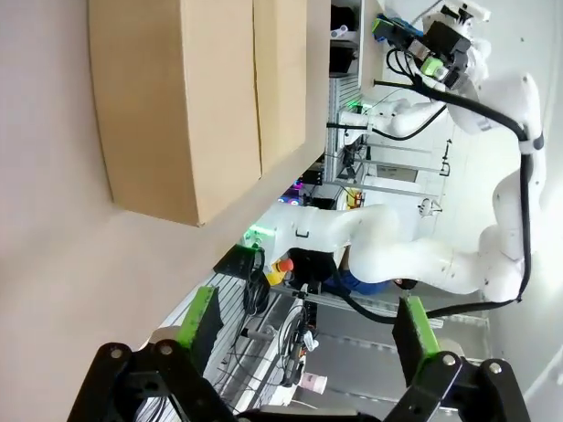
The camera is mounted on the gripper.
The estimated depth of the surface at <535, 51> from the camera is 218.2 centimetres.
The estimated depth of the surface at <488, 256> from the camera is 65.1 centimetres.
The estimated depth of the surface at <430, 381> from the camera is 8.2 centimetres.
The estimated depth of the surface at <228, 58> from the camera is 24.3 centimetres.
The estimated depth of the surface at <492, 286> from the camera is 63.0 centimetres.
